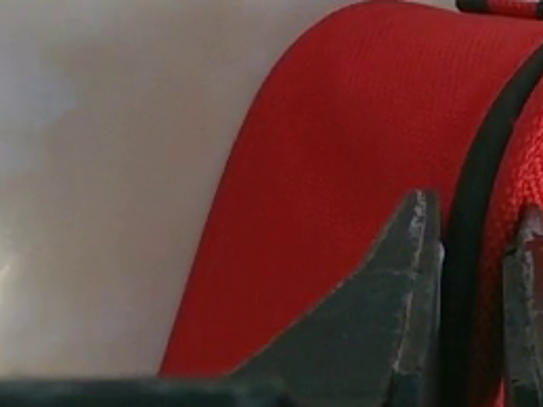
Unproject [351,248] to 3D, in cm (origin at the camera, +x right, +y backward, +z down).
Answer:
(1.5, -16.4, 0.8)

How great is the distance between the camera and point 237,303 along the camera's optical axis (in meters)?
0.194

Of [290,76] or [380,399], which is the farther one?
[290,76]

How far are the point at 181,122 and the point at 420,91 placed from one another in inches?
2.45

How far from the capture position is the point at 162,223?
0.680ft

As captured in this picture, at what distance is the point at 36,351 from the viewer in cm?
20.0

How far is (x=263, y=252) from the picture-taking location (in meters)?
0.190

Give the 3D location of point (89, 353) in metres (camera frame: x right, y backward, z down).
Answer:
(-0.037, -0.206, 0.031)

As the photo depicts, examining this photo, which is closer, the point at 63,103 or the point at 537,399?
the point at 537,399

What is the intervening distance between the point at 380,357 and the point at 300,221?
9.6 cm

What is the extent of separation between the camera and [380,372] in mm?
82

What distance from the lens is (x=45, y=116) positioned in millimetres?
189

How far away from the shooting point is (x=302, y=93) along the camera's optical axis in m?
0.193

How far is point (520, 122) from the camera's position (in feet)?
0.447

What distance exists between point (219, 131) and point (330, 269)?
0.175 feet

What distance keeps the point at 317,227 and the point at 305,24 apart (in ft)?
0.193

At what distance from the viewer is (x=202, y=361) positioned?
20.0 centimetres

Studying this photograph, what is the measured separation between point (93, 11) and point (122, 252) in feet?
0.167

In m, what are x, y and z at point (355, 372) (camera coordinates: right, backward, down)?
(0.008, -0.083, 0.015)

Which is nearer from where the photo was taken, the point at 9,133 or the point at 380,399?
the point at 380,399

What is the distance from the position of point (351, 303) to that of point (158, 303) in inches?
4.55
